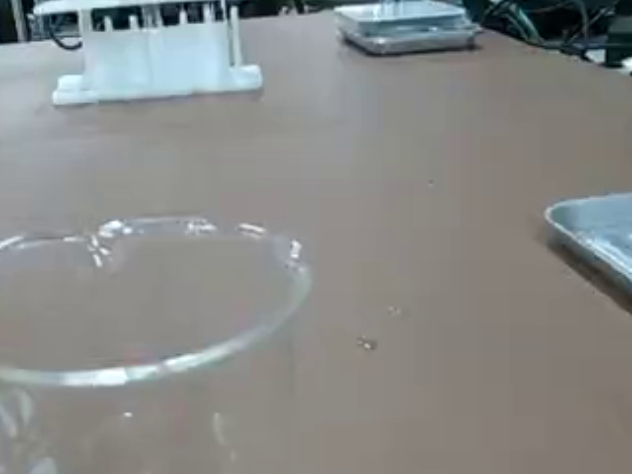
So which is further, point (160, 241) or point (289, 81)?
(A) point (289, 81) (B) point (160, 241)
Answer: (A) point (289, 81)
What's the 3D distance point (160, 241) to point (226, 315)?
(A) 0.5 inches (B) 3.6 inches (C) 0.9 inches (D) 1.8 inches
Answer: (C) 0.9 inches
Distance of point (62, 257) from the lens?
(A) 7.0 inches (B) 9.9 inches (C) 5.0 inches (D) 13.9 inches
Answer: (A) 7.0 inches
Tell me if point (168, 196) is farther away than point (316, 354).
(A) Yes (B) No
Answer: (A) Yes
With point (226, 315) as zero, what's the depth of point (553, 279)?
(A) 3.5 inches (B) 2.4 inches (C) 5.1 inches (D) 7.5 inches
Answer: (D) 7.5 inches
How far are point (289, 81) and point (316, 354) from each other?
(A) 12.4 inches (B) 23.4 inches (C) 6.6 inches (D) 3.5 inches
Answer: (B) 23.4 inches
